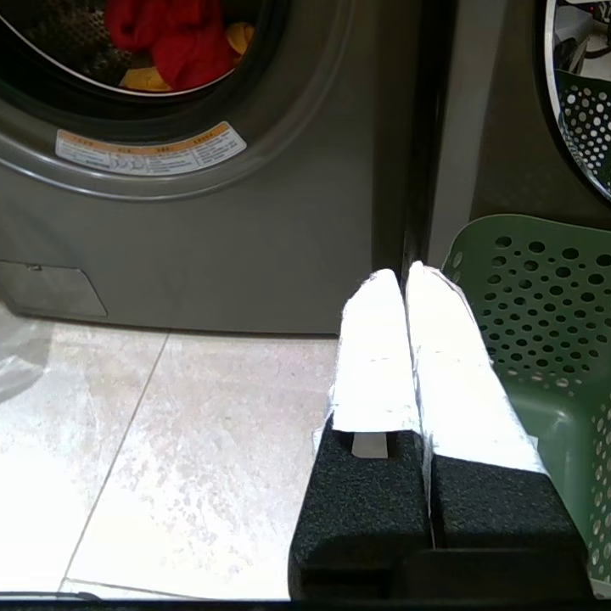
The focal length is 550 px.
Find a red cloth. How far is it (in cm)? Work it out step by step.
Pixel: (172, 28)
Edge pixels: (114, 45), (229, 45)
Size in the image = 229 - 114 = 115 px
Real size ≈ 15.0 cm
Distance from the camera = focal length · real size / size in the image = 550 · 15.0 / 115 = 71.7 cm
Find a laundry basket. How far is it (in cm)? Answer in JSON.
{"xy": [606, 332], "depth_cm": 69.6}
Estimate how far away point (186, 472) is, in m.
0.75
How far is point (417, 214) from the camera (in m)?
0.72
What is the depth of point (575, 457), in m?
0.76
